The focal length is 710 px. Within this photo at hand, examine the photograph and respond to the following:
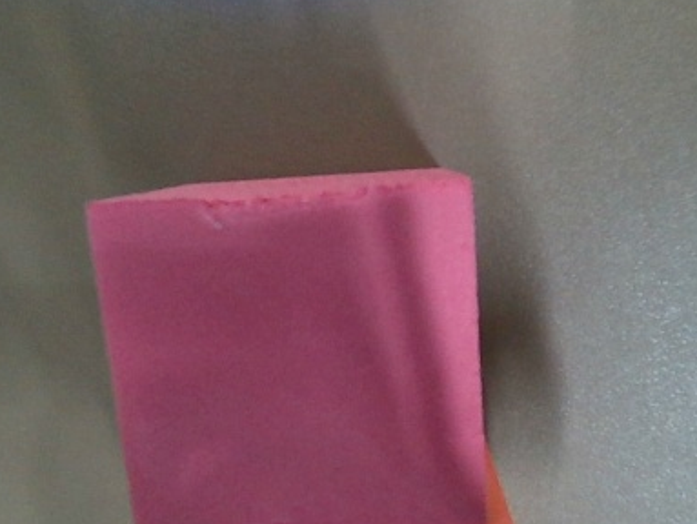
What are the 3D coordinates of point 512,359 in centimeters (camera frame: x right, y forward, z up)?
(4.0, 16.8, -2.4)

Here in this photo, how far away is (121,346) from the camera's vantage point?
0.378 feet

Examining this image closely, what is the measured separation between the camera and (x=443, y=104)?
0.161m

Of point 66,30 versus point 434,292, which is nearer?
point 434,292

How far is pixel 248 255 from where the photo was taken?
0.113m

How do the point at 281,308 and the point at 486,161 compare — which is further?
the point at 486,161

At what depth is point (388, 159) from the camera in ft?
0.537

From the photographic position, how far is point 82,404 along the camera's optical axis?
0.611 ft

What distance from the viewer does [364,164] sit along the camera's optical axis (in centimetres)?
16.4

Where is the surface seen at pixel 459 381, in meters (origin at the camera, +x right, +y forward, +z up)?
(0.018, 0.114, -0.020)

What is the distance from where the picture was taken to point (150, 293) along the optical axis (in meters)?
0.114

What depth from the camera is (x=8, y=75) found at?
0.177 meters

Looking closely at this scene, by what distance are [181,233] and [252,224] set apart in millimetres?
11

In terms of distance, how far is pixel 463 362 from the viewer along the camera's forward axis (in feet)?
0.374

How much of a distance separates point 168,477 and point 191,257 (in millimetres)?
38

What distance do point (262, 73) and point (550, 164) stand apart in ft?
0.227

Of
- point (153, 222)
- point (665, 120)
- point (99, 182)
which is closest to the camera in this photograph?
point (153, 222)

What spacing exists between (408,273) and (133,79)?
96mm

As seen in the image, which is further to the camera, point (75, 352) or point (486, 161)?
point (75, 352)

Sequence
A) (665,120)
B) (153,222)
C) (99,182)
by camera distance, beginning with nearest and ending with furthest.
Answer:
(153,222)
(665,120)
(99,182)

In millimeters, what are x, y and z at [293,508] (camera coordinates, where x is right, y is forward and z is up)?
(-9, 118, -42)

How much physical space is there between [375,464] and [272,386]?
0.022 meters

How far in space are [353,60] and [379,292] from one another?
0.234 feet
